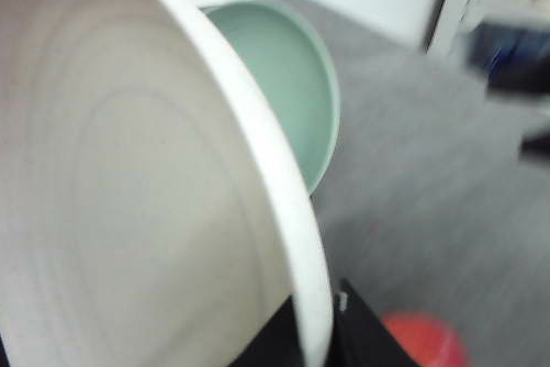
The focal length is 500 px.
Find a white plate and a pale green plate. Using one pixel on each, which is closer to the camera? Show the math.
White plate: pixel (146, 222), depth: about 17.2 cm
Pale green plate: pixel (280, 47), depth: about 44.3 cm
Depths: 17.2 < 44.3
Closer: white plate
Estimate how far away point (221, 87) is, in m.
0.087
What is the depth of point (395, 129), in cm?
69.6
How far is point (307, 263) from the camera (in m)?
0.091
